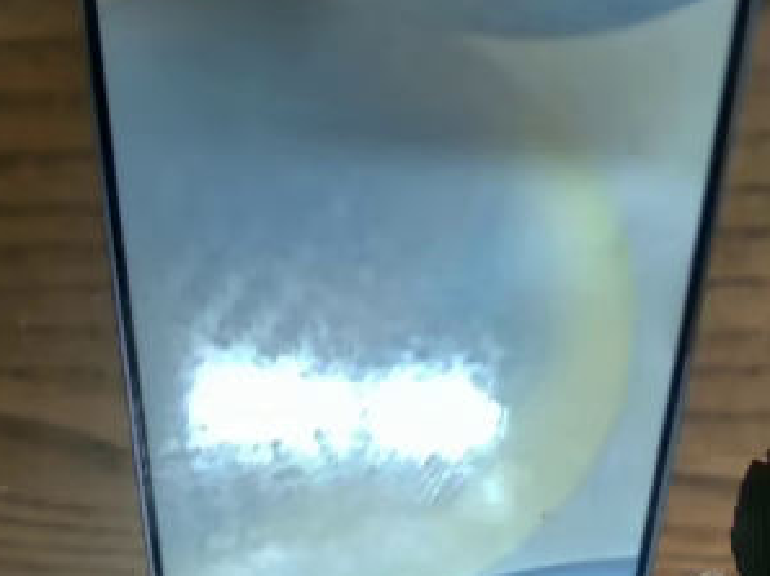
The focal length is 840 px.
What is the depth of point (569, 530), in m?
0.12
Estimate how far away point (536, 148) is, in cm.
9.7
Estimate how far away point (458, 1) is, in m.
0.09
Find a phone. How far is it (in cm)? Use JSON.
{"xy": [419, 9], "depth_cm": 9.3}
